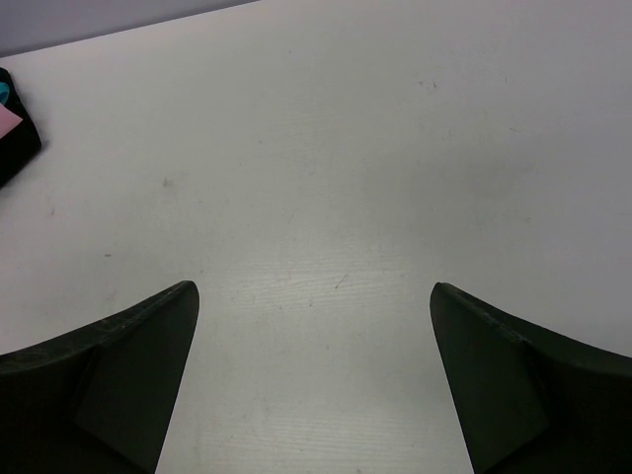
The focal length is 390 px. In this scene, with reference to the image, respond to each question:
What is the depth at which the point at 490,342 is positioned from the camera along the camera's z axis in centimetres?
9.6

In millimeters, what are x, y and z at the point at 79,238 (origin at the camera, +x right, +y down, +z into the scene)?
(-332, 4, 546)

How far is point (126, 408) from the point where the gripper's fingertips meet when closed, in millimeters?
73

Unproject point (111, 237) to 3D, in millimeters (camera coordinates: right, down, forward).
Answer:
(-280, 3, 533)

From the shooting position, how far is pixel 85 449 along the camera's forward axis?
0.08 metres

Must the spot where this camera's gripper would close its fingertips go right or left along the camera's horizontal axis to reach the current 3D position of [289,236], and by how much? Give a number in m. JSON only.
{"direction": "left", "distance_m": 0.026}

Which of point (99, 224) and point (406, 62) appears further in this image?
point (99, 224)

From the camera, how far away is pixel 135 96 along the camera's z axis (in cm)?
56.5

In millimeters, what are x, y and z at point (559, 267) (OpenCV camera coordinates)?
(251, 32, 394)

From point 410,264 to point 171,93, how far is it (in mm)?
407

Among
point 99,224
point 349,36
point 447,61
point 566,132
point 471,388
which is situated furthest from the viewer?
point 99,224

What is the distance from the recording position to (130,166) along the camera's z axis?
1.790 ft

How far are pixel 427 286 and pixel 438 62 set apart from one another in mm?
268

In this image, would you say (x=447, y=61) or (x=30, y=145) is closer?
(x=447, y=61)

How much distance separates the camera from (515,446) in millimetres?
84

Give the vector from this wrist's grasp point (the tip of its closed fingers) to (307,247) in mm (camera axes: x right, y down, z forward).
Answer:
(-5, -5, 314)

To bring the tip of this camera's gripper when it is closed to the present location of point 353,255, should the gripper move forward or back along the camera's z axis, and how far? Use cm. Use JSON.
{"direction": "forward", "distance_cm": 29.9}

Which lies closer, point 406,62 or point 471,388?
point 471,388

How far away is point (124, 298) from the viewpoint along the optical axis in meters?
0.51

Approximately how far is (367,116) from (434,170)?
106 millimetres

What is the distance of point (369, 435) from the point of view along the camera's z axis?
0.41 metres

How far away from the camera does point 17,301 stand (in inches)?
21.79

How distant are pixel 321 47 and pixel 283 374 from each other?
0.41 meters

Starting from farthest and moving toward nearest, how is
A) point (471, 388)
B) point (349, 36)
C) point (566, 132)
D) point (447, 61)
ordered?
point (349, 36) > point (447, 61) > point (566, 132) > point (471, 388)

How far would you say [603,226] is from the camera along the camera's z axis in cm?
39.0

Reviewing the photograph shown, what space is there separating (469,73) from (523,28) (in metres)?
0.08

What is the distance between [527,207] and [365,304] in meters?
0.20
